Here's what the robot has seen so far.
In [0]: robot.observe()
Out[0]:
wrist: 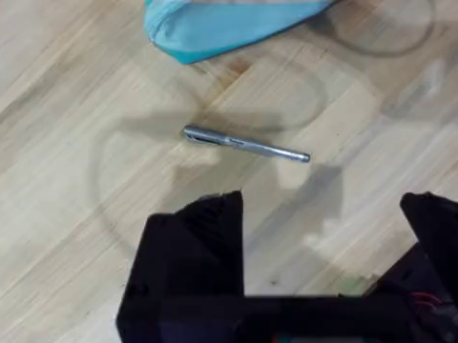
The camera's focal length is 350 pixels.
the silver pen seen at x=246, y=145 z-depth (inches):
15
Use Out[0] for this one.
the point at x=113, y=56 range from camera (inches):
15
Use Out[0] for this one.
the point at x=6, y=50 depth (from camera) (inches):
14
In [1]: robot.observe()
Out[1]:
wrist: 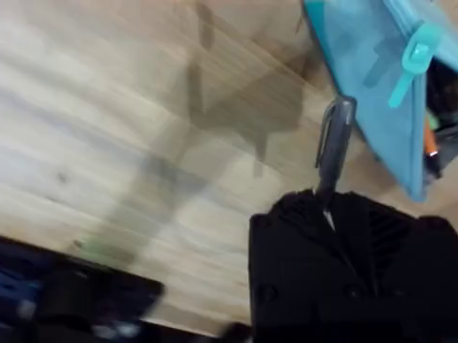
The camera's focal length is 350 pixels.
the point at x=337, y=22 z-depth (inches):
10
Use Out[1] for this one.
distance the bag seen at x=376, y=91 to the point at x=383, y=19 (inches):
2
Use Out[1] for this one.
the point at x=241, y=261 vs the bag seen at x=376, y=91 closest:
bag seen at x=376, y=91
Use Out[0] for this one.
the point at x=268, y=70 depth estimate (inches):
15
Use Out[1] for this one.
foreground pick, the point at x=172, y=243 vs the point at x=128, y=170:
point at x=128, y=170
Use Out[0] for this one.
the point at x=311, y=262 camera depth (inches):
16
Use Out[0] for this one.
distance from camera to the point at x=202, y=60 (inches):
15
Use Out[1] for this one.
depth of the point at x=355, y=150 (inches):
15
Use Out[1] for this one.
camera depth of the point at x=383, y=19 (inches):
9
